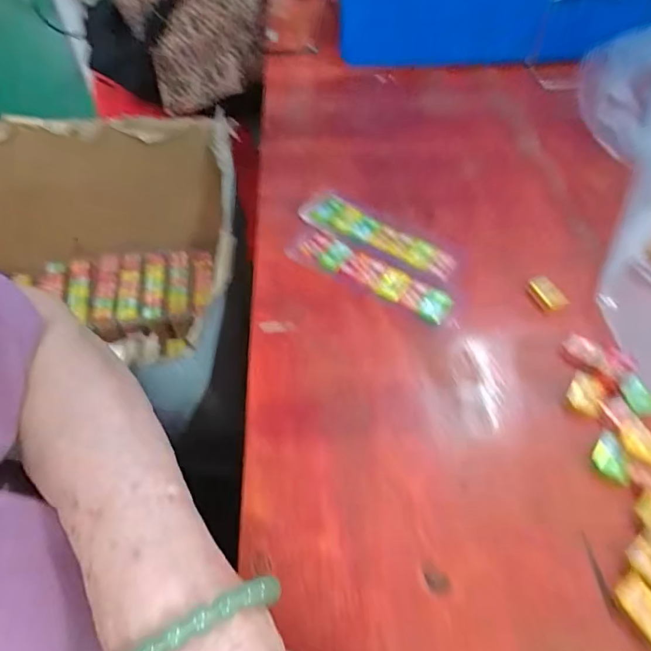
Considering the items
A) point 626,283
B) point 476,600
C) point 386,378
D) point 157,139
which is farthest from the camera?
point 157,139

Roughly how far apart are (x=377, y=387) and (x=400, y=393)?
1.5 cm

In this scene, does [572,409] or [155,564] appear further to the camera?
[572,409]

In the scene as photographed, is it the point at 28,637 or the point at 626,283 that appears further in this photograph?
the point at 626,283

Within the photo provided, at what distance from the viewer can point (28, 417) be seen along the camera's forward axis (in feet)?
0.71

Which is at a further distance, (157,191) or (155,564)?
(157,191)

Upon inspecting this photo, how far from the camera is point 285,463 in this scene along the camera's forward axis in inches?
10.30

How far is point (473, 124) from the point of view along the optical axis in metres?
0.47

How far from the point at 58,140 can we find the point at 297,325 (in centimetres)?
47.4

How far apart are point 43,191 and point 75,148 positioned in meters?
0.09

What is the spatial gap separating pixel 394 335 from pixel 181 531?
0.18 m

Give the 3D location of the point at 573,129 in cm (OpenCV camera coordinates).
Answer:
(25.2, -20.0, 45.9)

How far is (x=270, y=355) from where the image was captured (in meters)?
0.31

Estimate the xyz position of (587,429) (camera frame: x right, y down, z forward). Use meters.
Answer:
(0.157, 0.062, 0.271)

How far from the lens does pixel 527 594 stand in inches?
8.69

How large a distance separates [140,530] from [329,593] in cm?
9.8

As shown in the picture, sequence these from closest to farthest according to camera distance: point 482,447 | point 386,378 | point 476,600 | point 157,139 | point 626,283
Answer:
point 476,600, point 482,447, point 386,378, point 626,283, point 157,139

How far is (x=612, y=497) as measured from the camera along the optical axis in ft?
0.81

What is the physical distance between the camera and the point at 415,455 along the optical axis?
10.47 inches

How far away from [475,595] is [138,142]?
608mm

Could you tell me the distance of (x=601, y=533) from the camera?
9.25 inches

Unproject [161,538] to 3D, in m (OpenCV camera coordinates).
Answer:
(-0.068, 0.089, 0.188)

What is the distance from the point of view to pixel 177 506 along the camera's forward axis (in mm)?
202
